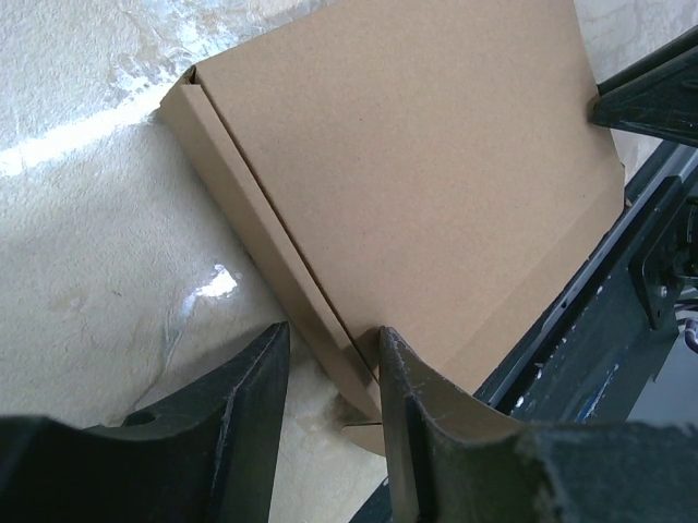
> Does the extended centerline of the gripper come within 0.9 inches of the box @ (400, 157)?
No
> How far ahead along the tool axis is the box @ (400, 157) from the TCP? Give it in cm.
4.6
